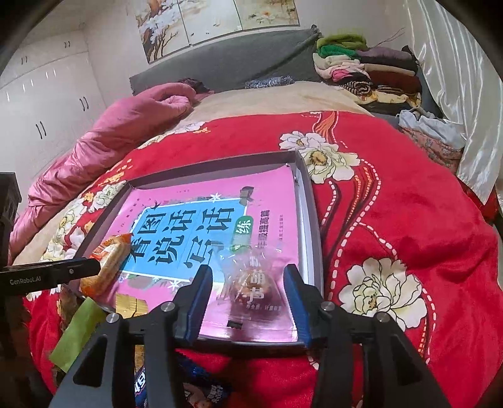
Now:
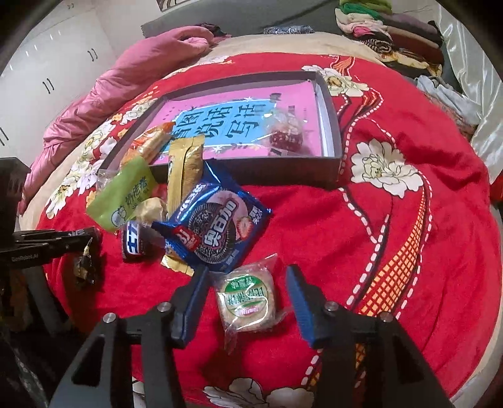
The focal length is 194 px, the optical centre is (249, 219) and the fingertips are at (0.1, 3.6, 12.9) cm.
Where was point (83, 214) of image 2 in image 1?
[56, 320]
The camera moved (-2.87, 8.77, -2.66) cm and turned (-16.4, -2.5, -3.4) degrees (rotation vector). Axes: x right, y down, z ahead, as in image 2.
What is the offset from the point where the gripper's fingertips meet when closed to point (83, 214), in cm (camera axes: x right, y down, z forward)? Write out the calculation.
Same point in image 1: (56, 320)
Lens distortion: too large to triangulate
Depth by eye ≈ 20.4 cm
Right of the camera ≈ -24.3 cm
Down from the camera ≈ -0.8 cm
From the fingertips = (right, down, depth) - fingertips = (-24.3, -0.8, 20.4) - (0.1, 3.6, 12.9) = (-24.4, -4.4, 7.5) cm
Between the fingers? no
